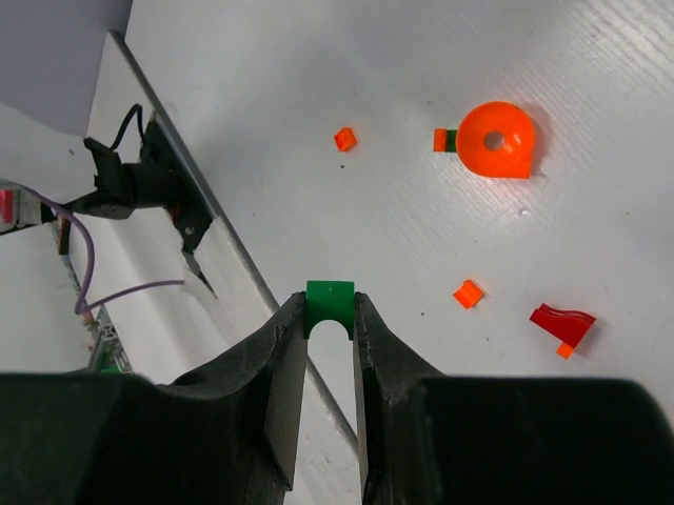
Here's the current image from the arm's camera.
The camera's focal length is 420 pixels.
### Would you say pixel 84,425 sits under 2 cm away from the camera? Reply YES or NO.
NO

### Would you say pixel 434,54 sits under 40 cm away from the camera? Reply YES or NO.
YES

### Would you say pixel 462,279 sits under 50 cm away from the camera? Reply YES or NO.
YES

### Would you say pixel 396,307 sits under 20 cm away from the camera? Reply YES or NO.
NO

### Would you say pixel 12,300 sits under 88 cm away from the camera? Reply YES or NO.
NO

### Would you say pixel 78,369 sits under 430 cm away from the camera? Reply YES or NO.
YES

